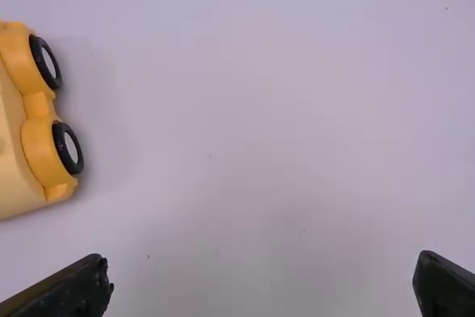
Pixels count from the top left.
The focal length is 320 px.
- Would someone who claims the dark-rimmed wheel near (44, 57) lies left of the image centre be mistaken? Return JSON.
- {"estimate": "no"}
- If this photo were flipped left to right, which half would the yellow car appear in, right or left? Return JSON.
- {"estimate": "right"}
- If the camera rolled a half turn around its lens axis, which side of the image would the dark-rimmed wheel be on, right or left? Return JSON.
- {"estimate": "right"}
